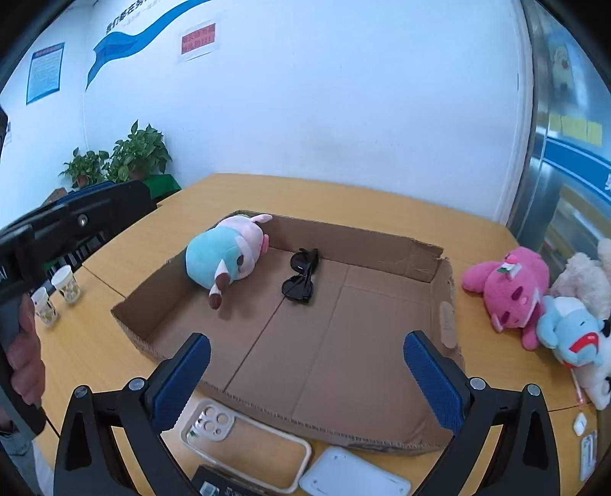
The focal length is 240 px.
the cardboard box @ column 445, row 305 range from camera (m):
0.29
nearer of pixel column 173, row 192 and pixel column 417, row 408:
pixel column 417, row 408
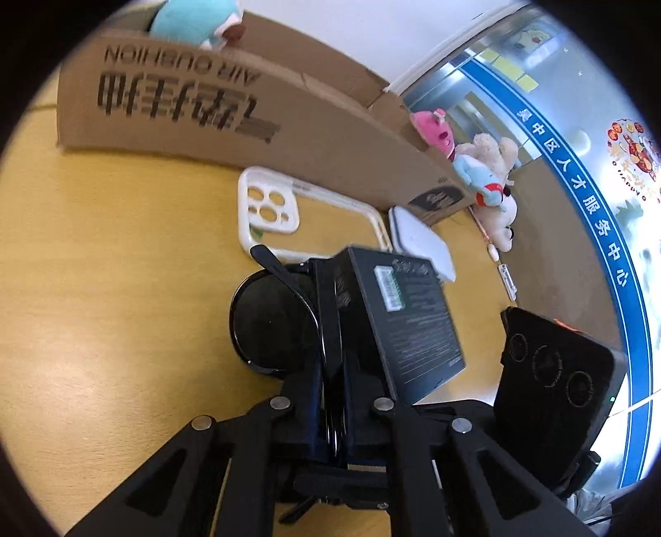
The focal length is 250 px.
pixel column 321, row 146 range from camera (m):
0.17
nearer of pixel column 162, row 350 and the white phone case @ column 289, row 215:
pixel column 162, row 350
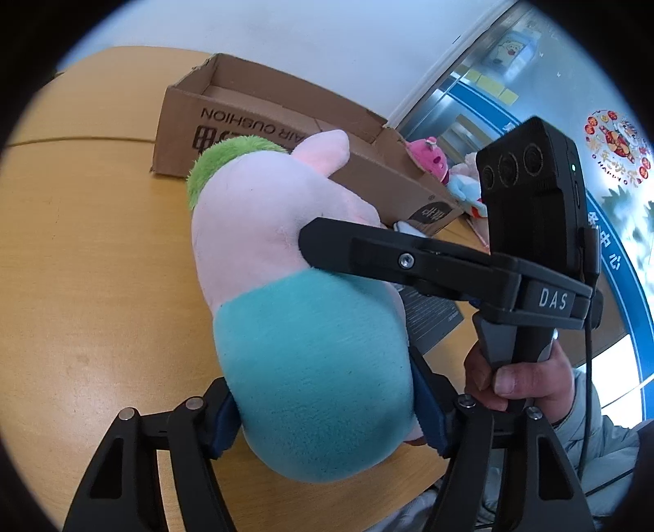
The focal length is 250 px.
pixel column 208, row 423 range from camera (m):
0.07
nearer of pixel column 259, row 476 and the pig @ column 294, row 295:
pig @ column 294, row 295
